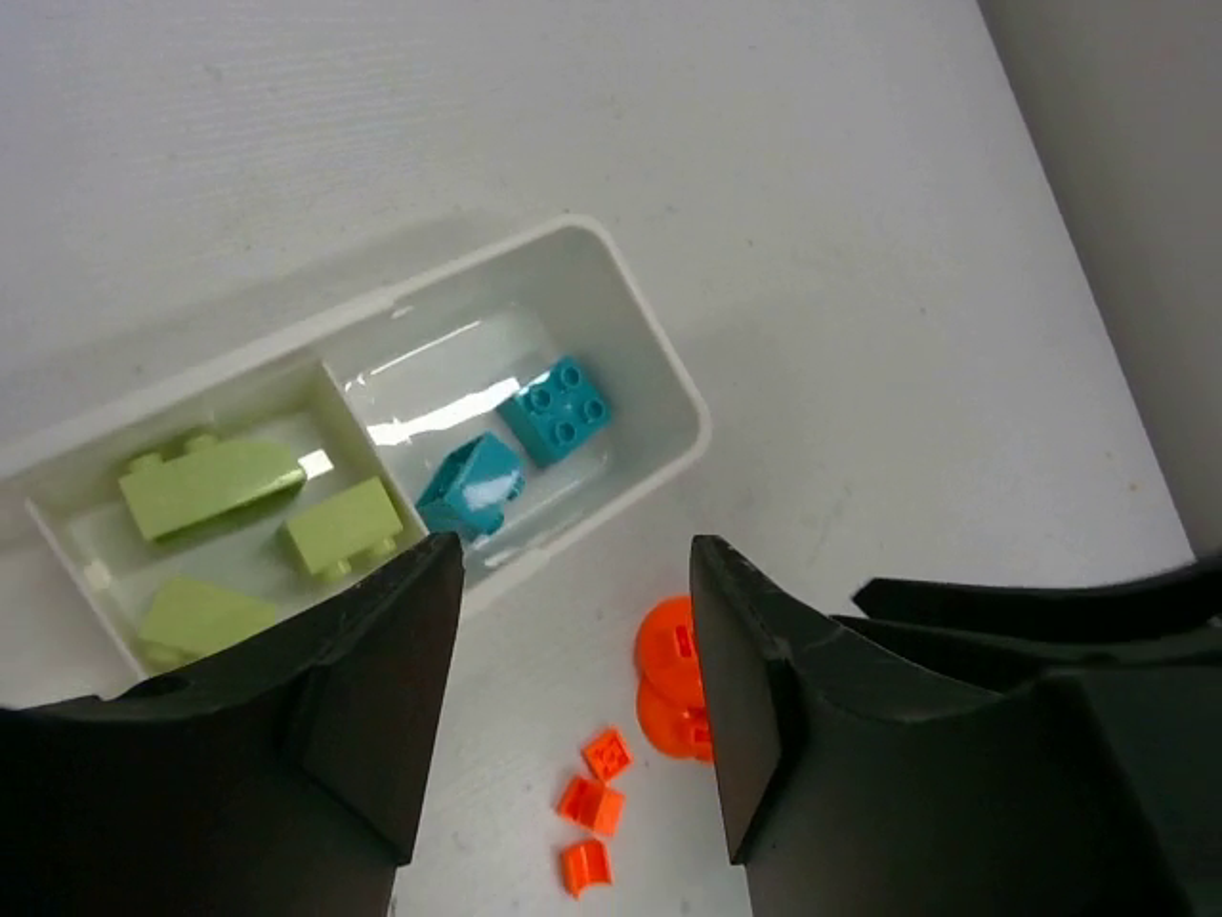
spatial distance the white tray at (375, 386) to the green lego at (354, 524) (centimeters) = 6.6
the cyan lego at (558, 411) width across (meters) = 0.037
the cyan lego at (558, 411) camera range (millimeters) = 293
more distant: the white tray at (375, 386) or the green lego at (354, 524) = white tray
